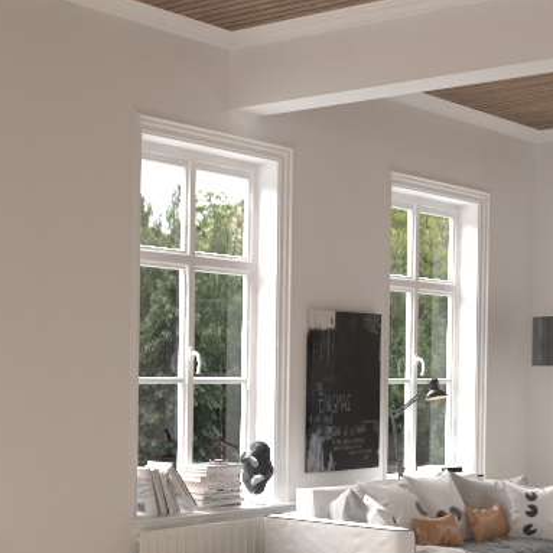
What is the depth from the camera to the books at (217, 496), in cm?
662.4
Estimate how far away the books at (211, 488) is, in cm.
661.9
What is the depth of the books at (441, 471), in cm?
829.9
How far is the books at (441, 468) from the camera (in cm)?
828.9
